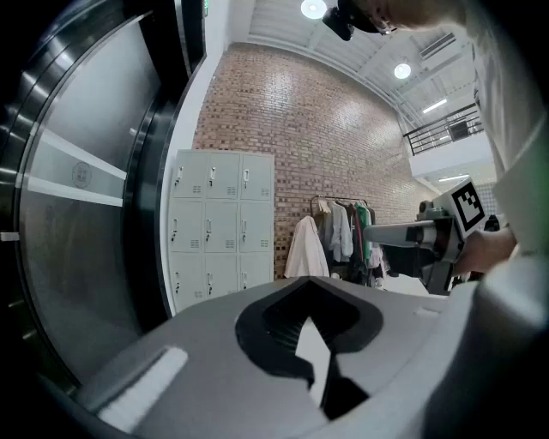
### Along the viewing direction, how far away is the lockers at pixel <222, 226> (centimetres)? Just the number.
93.0

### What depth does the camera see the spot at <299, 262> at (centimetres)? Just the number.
138.9

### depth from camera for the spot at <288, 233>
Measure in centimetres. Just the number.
152.0

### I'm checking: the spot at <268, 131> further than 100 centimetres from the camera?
Yes

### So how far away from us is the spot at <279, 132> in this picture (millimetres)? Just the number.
1567

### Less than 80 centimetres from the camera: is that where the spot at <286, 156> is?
No

